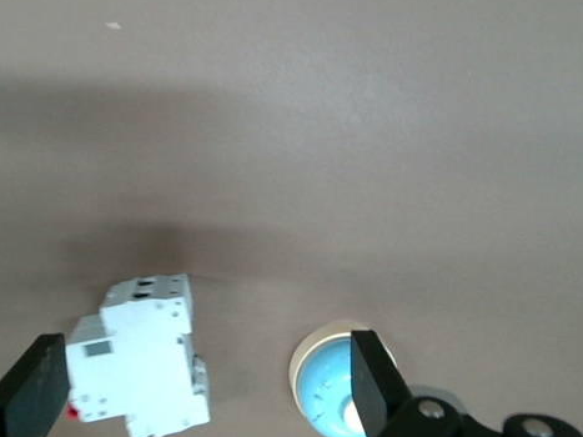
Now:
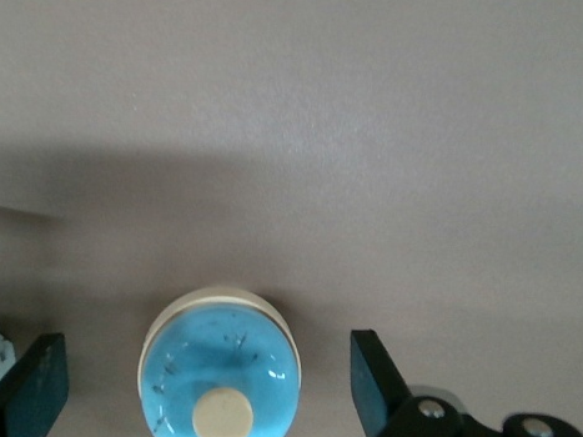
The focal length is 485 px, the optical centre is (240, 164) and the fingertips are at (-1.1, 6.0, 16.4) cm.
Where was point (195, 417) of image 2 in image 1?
[345, 414]
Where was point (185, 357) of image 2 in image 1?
[334, 378]
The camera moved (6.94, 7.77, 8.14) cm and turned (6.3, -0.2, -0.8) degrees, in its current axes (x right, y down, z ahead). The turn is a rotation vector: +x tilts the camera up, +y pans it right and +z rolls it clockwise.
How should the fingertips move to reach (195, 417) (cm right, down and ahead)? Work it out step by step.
In image 1: (345, 414)
Lens distortion: small
Without the rotation = (345, 414) rotated by (-6.3, 0.2, 0.8) degrees = (350, 488)
Disparity in x = 350 − 195 = 155 px
Pixels from centre = 350 − 240 = 110 px
Depth = (focal length × move right − pixels from centre × move ahead) / disparity = (485 × 6.94 − 110 × 8.14) / 155 = (3365.9 − 895.4) / 155 = 2470.5 / 155 = 15.9 cm
Right of the camera = (x − centre x) × depth / focal length = (195 − 240) × 15.9 / 485 = -1.5 cm
Down from the camera = (y − centre y) × depth / focal length = (417 − 164) × 15.9 / 485 = 8.3 cm
From the fingertips = (right, down, depth) − fingertips = (-1.5, 8.3, 15.9) − (-1.1, 6.0, 16.4) = (-0.4, 2.3, -0.5) cm
Between the fingers? no
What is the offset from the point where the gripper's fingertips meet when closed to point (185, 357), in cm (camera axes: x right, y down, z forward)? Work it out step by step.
In image 1: (334, 378)
Lens distortion: small
Without the rotation = (334, 378) rotated by (-6.3, 0.2, 0.8) degrees = (338, 447)
Disparity in x = 338 − 185 = 153 px
Pixels from centre = 338 − 240 = 98 px
Depth = (focal length × move right − pixels from centre × move ahead) / disparity = (485 × 6.94 − 98 × 8.14) / 153 = (3365.9 − 797.72) / 153 = 2568.18 / 153 = 16.8 cm
Right of the camera = (x − centre x) × depth / focal length = (185 − 240) × 16.8 / 485 = -1.9 cm
Down from the camera = (y − centre y) × depth / focal length = (357 − 164) × 16.8 / 485 = 6.7 cm
From the fingertips = (right, down, depth) − fingertips = (-1.9, 6.7, 16.8) − (-1.1, 6.0, 16.4) = (-0.8, 0.7, 0.4) cm
Between the fingers? yes
